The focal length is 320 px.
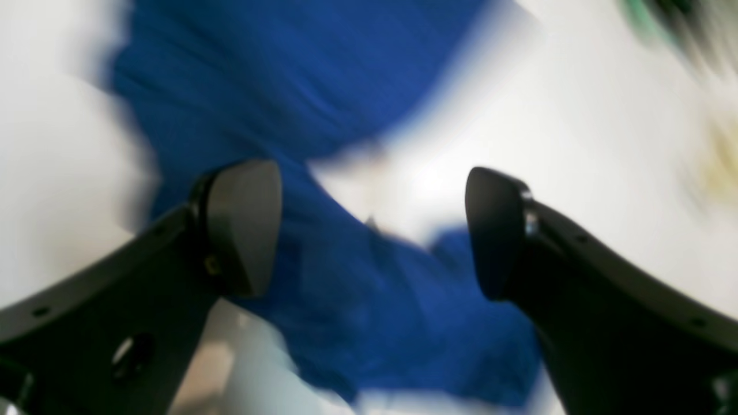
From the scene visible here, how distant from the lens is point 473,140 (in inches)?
9.74

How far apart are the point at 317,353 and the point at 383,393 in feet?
0.21

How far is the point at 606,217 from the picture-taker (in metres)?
0.28

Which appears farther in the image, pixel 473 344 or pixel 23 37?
pixel 473 344

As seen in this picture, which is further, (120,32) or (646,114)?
(646,114)

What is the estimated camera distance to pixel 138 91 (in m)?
0.20

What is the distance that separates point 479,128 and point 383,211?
0.10 m

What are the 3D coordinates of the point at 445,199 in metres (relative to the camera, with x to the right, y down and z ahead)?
(0.059, -0.007, 0.246)

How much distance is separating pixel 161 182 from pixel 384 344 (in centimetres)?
19.3

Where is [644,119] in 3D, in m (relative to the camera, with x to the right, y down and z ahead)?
(0.246, -0.079, 0.280)

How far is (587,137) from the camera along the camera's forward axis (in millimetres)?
269

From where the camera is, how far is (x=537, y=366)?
0.28 m

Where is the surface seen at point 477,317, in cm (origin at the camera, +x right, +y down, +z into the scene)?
(8.8, 9.0, 25.9)

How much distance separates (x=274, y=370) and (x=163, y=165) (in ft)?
0.53

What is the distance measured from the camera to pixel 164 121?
202 millimetres

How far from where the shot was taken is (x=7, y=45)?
182mm

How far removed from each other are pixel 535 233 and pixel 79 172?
25.3 cm

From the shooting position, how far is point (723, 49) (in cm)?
29.1

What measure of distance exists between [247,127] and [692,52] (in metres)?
0.40

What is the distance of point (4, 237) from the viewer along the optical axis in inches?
7.47

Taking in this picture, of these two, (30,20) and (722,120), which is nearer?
(30,20)
